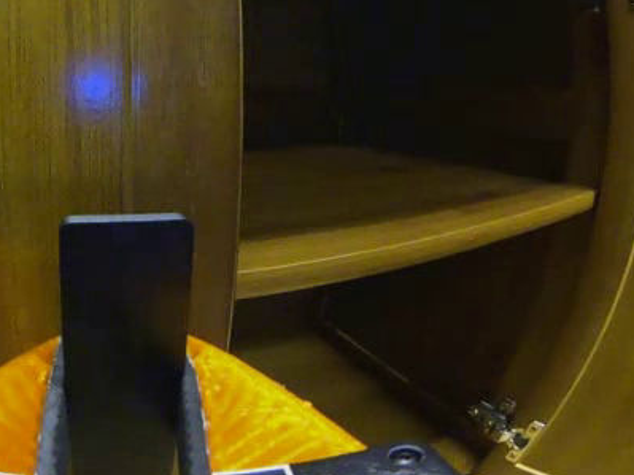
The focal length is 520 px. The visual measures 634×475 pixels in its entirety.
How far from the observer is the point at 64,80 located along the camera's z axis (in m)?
0.108

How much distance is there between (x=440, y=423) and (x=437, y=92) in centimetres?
34.0

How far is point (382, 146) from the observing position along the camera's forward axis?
1.706ft

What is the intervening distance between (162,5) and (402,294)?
445 millimetres

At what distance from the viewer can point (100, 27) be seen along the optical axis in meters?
0.107

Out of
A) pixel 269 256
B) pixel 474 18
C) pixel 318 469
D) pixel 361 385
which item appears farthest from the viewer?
pixel 361 385

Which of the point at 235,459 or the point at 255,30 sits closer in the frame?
the point at 235,459

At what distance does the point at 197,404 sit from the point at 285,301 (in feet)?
1.798

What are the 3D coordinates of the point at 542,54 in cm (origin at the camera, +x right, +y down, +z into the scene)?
(17.5, -12.9, 32.5)

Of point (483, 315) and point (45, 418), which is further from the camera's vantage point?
point (483, 315)

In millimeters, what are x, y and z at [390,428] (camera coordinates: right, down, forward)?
(85, 209, 464)

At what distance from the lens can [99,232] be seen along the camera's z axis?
107 mm

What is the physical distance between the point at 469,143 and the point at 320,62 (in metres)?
0.246

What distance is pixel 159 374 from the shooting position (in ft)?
0.408

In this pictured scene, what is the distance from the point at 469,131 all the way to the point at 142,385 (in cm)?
36.3

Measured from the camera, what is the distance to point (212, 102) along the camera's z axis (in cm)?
12.8

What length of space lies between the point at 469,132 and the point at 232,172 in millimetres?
323

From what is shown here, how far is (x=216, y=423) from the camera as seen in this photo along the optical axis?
103 mm

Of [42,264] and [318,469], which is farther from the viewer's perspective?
[42,264]

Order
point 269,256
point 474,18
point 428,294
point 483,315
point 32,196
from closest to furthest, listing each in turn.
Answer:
point 32,196, point 269,256, point 474,18, point 483,315, point 428,294

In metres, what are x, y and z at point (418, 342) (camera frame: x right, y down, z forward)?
(0.106, 0.119, 0.496)

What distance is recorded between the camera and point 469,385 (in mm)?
432

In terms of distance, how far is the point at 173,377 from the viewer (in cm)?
12.6
